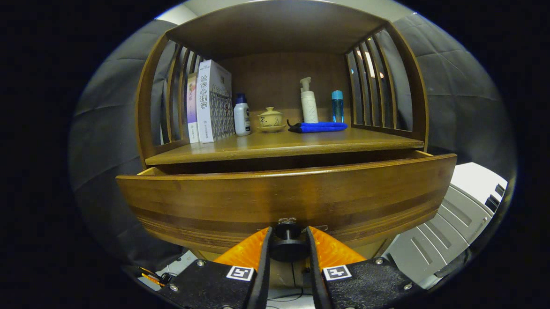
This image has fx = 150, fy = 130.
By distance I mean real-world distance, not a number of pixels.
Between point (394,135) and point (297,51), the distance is 48.7 centimetres.
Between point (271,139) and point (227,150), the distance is 10.5 centimetres.
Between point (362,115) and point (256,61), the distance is 44.2 centimetres.
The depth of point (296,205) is 13.0 centimetres.
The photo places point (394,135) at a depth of 26.4 centimetres.
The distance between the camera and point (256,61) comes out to 47.7 centimetres.
